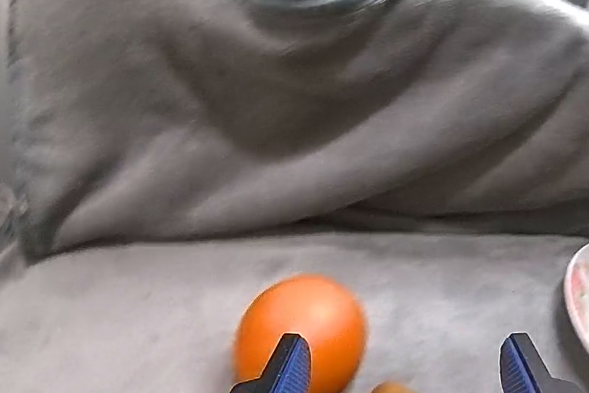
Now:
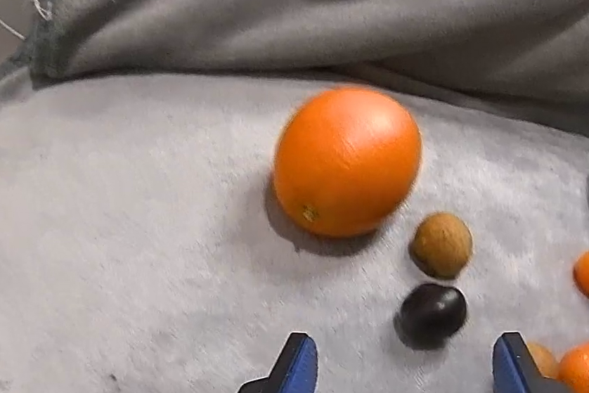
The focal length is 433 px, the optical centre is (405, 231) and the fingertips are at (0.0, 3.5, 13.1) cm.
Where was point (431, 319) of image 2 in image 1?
out of view
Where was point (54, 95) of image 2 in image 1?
[45, 271]
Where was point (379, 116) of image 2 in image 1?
[322, 305]
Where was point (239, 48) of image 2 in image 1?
[201, 217]
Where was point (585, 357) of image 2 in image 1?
out of view
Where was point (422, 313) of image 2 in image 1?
out of view
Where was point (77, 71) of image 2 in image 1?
[62, 246]
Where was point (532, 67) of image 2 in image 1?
[491, 187]
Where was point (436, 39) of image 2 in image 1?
[385, 185]
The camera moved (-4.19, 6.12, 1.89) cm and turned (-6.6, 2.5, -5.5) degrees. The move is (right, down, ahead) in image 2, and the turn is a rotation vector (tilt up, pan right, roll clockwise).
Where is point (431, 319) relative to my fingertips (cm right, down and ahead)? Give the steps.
In image 1: out of view, so can't triangulate
Depth by eye ≈ 16.6 cm
Right of the camera = (x - centre x) × depth / focal length = (431 - 405) × 16.6 / 433 = 1.0 cm
Down from the camera = (y - centre y) × depth / focal length = (319 - 231) × 16.6 / 433 = 3.4 cm
From the fingertips = (right, down, depth) - fingertips = (1.0, 3.4, 16.6) - (0.0, 3.5, 13.1) = (1.0, -0.1, 3.5) cm
Would the fingertips close on that exact spot? no
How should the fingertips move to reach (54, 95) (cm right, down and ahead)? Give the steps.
In image 1: (45, 271)
Lens distortion: too large to triangulate
Depth by eye ≈ 18.7 cm
Right of the camera ≈ -21.2 cm
Down from the camera ≈ -8.2 cm
From the fingertips = (right, down, depth) - fingertips = (-21.2, -8.2, 18.7) - (0.0, 3.5, 13.1) = (-21.2, -11.7, 5.6) cm
Would the fingertips close on that exact spot? no
